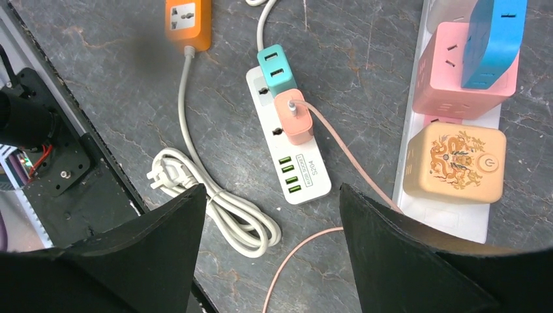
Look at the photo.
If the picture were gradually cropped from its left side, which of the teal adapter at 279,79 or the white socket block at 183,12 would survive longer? the teal adapter
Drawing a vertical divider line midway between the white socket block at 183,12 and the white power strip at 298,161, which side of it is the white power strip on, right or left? right
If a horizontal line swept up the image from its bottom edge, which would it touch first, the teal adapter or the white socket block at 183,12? the teal adapter
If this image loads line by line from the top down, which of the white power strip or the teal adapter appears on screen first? the teal adapter
